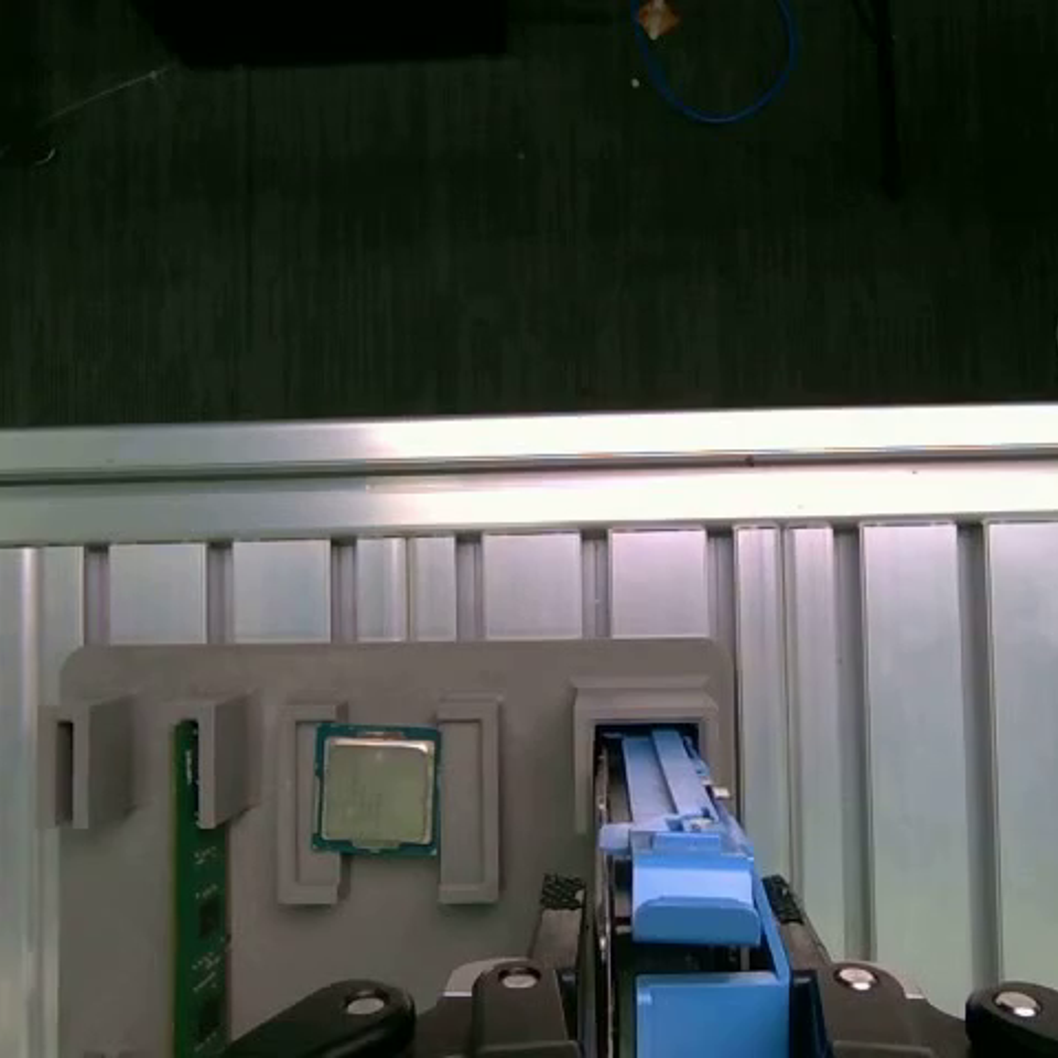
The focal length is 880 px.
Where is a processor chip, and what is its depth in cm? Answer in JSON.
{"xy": [375, 770], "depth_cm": 25.1}
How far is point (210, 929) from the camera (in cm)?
25.1
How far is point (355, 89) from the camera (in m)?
1.107
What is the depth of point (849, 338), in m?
1.107
